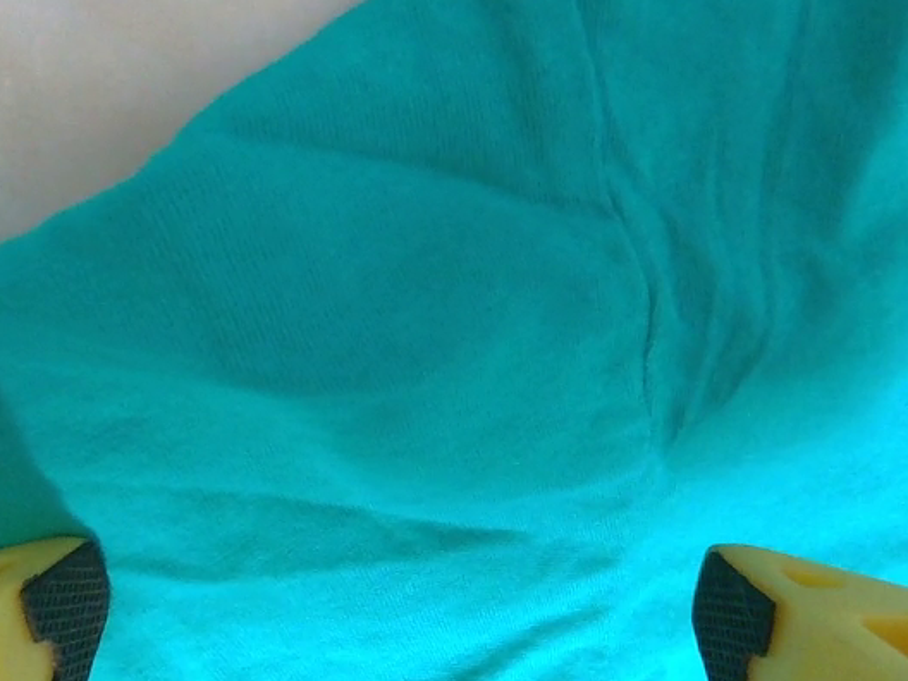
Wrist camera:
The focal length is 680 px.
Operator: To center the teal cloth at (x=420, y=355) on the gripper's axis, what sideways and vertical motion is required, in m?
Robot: It's 0.003 m to the right and 0.029 m up in the gripper's frame.
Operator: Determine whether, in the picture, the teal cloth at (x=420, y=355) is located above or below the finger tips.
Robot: In the picture, the teal cloth at (x=420, y=355) is above the finger tips.
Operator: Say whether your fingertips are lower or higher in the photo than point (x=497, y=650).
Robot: The fingertips are higher in the photo.
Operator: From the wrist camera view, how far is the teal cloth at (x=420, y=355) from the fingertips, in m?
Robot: Estimated at 0.031 m.
